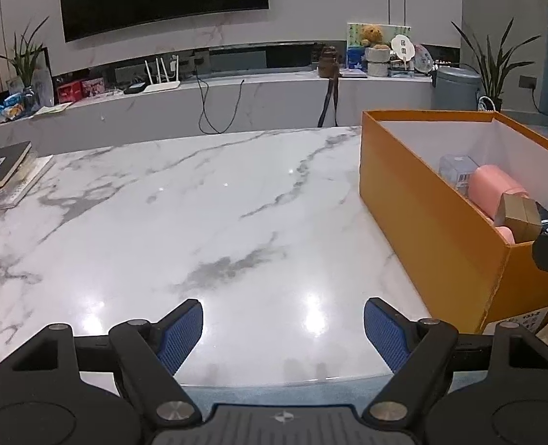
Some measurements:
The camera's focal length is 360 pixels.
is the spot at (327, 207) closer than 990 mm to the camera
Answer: yes
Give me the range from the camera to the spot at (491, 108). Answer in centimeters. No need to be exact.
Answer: 173 cm
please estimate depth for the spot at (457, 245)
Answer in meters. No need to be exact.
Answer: 0.25 m
